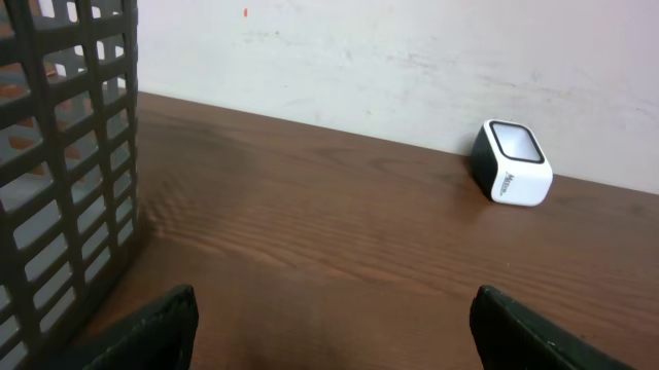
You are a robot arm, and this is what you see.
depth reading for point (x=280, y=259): 31.9 cm.
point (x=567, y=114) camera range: 54.1 cm.
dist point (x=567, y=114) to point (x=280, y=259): 52.3 cm.
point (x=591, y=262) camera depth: 40.2 cm.
